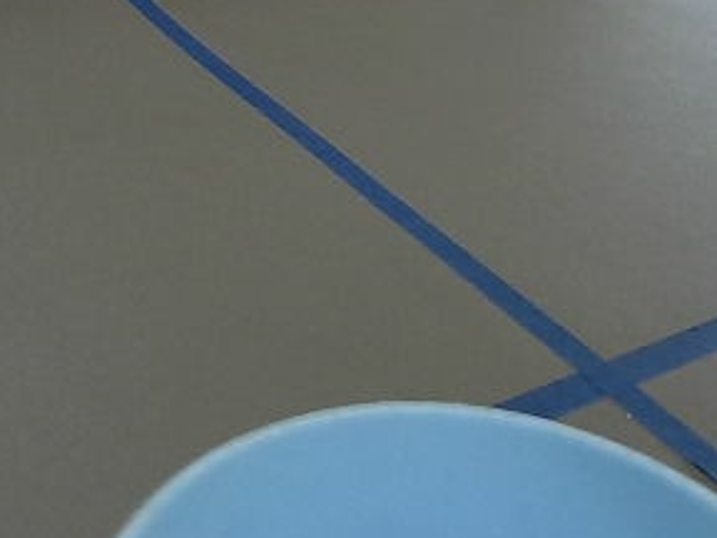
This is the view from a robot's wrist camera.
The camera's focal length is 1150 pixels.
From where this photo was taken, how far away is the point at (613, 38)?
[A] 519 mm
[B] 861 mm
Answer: A
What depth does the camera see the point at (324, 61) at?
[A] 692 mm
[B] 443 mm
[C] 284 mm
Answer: B
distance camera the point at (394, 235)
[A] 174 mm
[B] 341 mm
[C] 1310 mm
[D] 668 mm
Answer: B
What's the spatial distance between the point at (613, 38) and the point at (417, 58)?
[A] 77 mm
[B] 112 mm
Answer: B
